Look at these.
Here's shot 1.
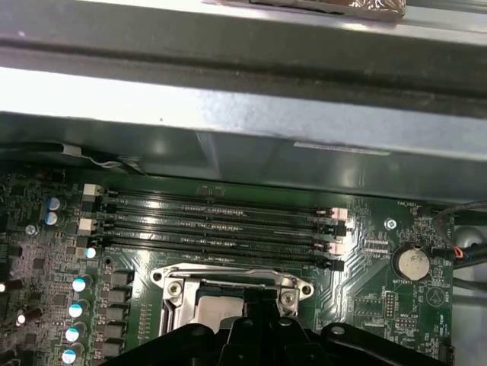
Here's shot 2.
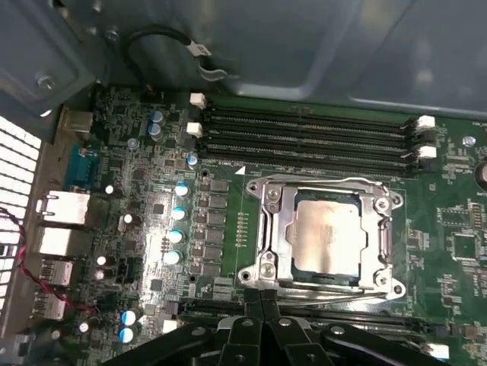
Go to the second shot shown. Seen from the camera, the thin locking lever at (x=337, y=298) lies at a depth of 7.1 inches.
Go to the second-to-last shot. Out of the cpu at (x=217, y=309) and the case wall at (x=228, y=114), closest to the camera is the case wall.
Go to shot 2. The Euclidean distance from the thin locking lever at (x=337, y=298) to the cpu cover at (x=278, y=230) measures 2.2 inches.
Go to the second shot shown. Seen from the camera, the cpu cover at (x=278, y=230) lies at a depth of 7.3 inches.
